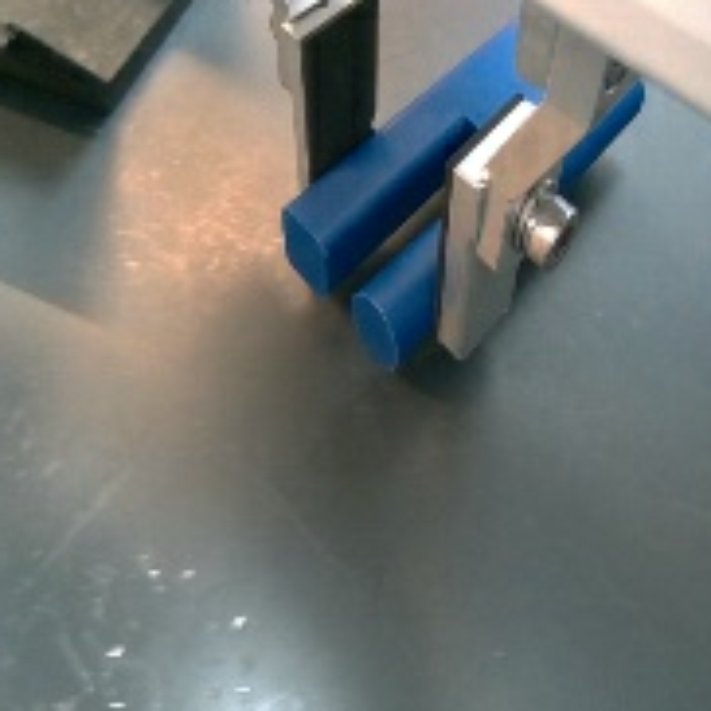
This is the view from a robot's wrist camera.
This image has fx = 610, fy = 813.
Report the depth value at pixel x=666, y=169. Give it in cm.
That's 18.2 centimeters.

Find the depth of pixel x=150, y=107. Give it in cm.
About 19.3 centimeters.

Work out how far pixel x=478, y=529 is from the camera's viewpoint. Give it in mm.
About 132 millimeters from the camera.

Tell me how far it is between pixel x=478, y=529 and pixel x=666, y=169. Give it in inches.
About 4.3 inches apart.

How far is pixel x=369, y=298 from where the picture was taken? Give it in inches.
Roughly 5.2 inches from the viewpoint.

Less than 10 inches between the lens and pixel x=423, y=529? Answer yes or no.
Yes

